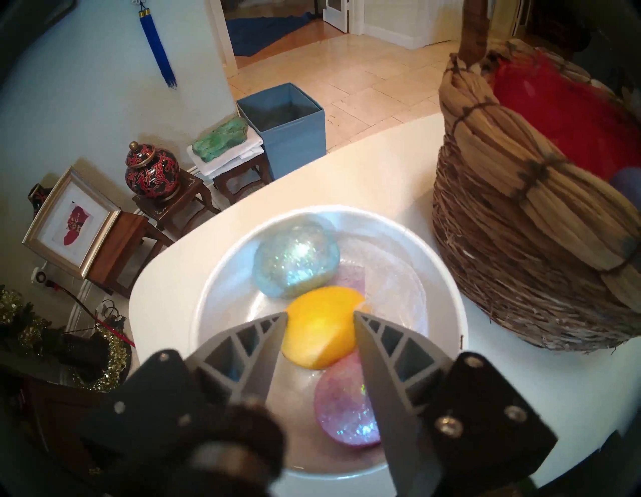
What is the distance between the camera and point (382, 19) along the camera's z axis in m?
2.25

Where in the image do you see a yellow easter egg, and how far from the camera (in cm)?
[322, 329], 11.4 cm

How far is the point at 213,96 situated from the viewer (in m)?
1.03

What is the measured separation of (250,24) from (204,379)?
15.204 feet

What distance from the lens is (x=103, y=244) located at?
2.625ft

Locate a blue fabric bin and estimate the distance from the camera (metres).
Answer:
(287, 136), 1.076 metres

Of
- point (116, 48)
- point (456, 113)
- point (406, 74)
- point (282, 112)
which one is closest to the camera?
point (456, 113)

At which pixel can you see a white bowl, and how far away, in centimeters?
(448, 288), 12.0 centimeters

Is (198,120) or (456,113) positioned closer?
(456,113)

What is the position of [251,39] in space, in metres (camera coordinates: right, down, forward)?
(-0.852, -2.604, 2.625)

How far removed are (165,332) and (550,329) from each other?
251mm

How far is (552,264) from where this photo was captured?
8.5cm

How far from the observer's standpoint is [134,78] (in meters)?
0.76

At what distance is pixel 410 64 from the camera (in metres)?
2.03

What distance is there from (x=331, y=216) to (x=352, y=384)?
0.304ft

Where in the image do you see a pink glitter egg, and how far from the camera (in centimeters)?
(343,410), 10.0 centimeters

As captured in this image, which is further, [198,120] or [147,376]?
[198,120]

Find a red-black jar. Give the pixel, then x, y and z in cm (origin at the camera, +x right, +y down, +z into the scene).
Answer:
(152, 170), at (-61.7, -28.9, 81.8)

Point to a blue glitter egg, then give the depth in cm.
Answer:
(297, 265), 13.1 cm

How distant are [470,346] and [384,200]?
0.13 m

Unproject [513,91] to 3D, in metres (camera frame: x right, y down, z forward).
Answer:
(0.135, -0.111, 0.140)

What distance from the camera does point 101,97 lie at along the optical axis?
709 millimetres

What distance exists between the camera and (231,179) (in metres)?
1.11
